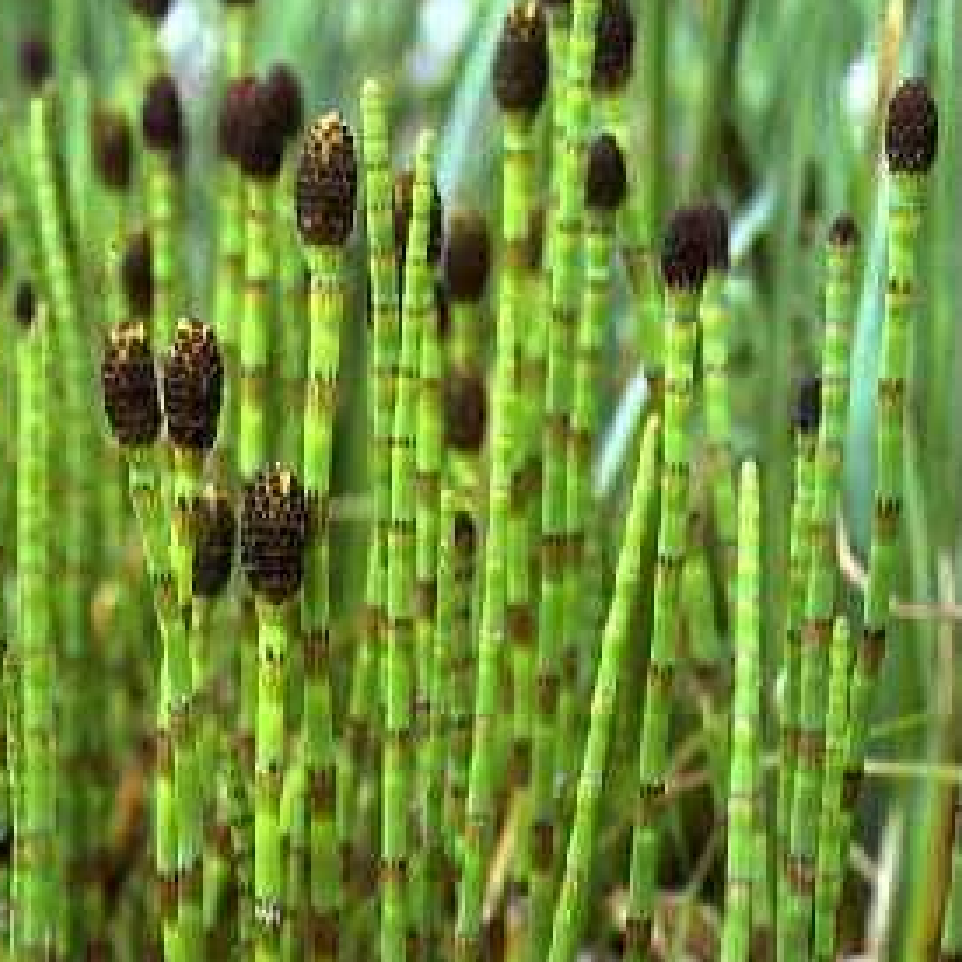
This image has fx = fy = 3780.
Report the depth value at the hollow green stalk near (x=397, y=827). 53 centimetres
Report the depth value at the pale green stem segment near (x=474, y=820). 55 centimetres
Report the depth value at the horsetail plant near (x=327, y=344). 52 centimetres
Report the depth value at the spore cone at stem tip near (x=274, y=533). 50 centimetres
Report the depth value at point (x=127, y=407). 50 centimetres
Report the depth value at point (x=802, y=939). 52 centimetres
